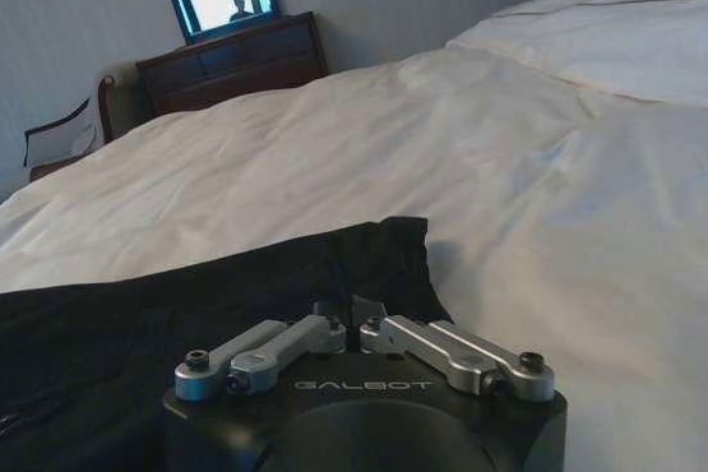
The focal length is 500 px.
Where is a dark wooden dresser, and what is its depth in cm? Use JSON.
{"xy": [274, 54], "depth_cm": 306.9}
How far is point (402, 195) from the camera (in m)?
0.505
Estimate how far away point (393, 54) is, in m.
3.515
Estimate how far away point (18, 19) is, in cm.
350.4
